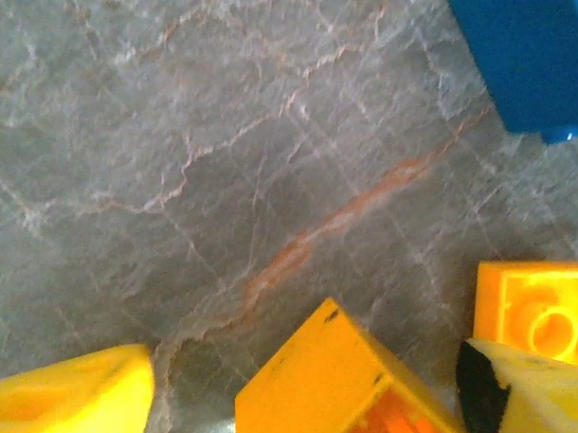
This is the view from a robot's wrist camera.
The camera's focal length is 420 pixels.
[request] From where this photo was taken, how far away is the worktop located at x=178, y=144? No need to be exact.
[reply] 9 centimetres
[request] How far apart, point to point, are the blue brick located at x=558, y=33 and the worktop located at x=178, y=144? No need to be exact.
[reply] 8 centimetres
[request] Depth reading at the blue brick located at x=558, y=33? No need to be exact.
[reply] 7 centimetres
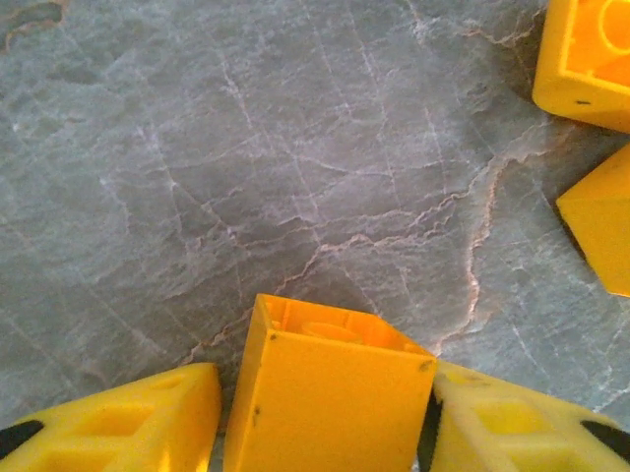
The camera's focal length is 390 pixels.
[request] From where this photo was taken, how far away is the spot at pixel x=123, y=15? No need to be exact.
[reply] 9 centimetres
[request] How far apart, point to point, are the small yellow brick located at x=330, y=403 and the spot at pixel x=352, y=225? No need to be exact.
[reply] 5 centimetres
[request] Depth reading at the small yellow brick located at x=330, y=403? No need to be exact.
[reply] 7 centimetres
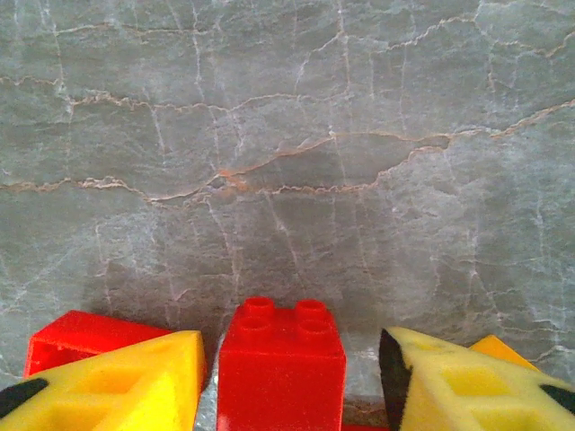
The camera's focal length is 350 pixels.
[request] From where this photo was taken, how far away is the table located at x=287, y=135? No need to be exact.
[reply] 11 centimetres
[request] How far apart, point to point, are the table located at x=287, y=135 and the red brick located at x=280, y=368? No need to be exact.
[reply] 7 centimetres
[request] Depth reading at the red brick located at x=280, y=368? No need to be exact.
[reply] 9 centimetres
